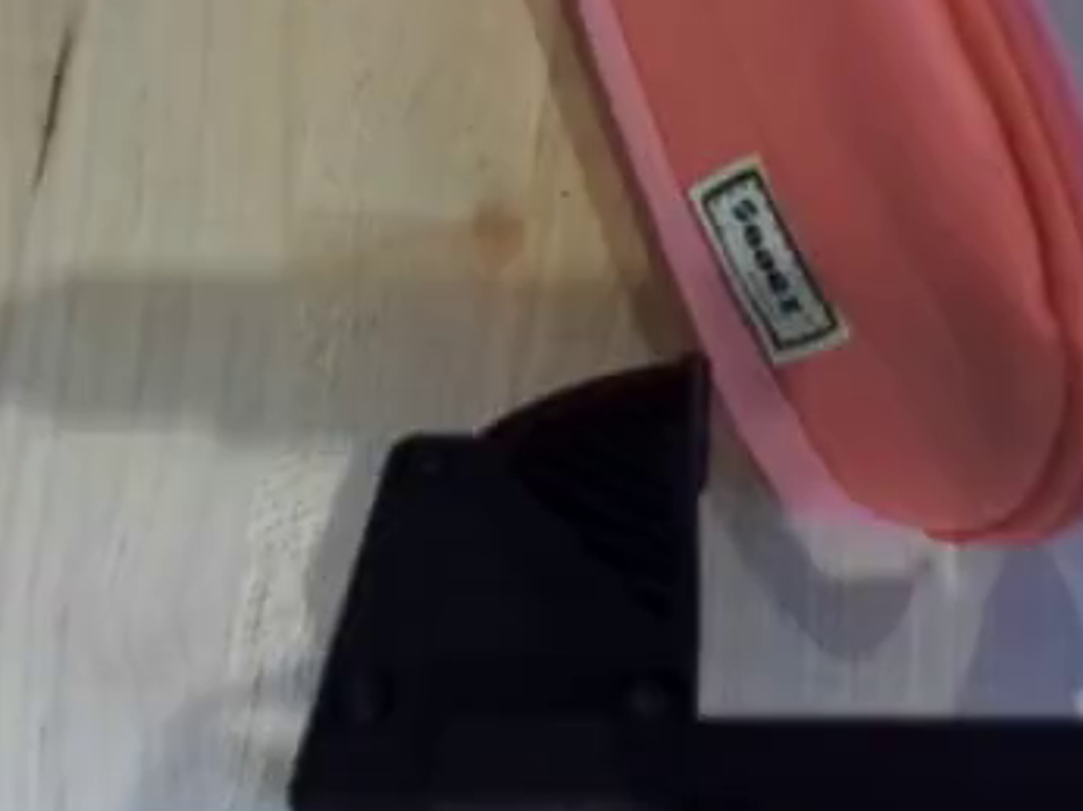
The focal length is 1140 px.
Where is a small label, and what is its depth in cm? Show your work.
Position in the image: (780, 299)
Edges: (718, 172), (812, 352)
Apparent size = sqrt((812 - 718)^2 + (352 - 172)^2) = 203 px
True size ≈ 3.8 cm
Depth = focal length * true size / apparent size = 1140 * 3.8 / 203 = 21.3 cm
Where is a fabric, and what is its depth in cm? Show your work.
Position in the image: (871, 170)
Edges: (643, 191), (1051, 38)
Apparent size = sqrt((1051 - 643)^2 + (191 - 38)^2) = 436 px
True size ≈ 7.7 cm
Depth = focal length * true size / apparent size = 1140 * 7.7 / 436 = 20.1 cm
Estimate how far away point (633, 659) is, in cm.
11.4
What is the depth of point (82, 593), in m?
0.205
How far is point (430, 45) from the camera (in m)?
0.237
